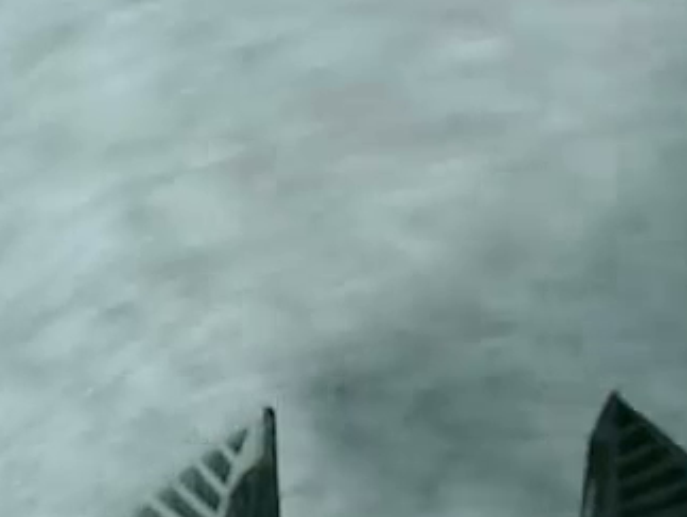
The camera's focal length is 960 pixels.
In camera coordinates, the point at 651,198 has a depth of 12 cm.
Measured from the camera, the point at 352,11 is 12 cm away.
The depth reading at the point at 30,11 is 12 cm.
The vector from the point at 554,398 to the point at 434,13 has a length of 5 cm.
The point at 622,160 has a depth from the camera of 12 cm.
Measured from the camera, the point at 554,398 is 13 cm away.
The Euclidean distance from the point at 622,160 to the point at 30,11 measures 7 cm.
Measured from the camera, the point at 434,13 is 12 cm away.
